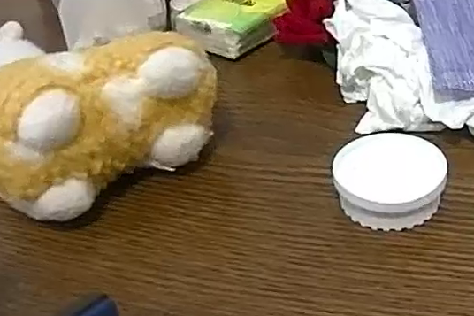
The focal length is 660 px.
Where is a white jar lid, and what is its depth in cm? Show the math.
Location: (389, 178)
Endpoints: (332, 182), (447, 182)
Size in pixels = 447 − 332 = 115 px
Real size ≈ 4.0 cm
Distance = focal length × real size / size in pixels = 660 × 4.0 / 115 = 23.0 cm
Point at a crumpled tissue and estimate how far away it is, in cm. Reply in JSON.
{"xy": [392, 65], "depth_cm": 27.9}
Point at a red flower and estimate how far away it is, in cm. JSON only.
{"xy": [308, 21], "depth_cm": 32.0}
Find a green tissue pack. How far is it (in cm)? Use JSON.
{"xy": [237, 14], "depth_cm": 34.2}
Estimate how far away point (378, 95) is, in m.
0.278
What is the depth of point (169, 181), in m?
0.258
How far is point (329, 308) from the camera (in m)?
0.201
